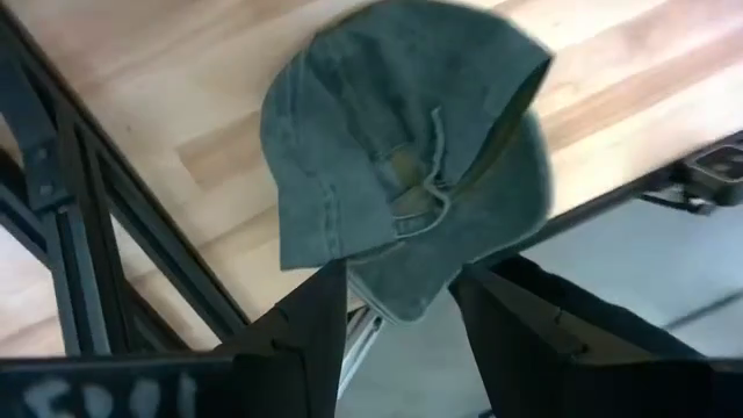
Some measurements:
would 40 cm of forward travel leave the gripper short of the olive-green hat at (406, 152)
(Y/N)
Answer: N.
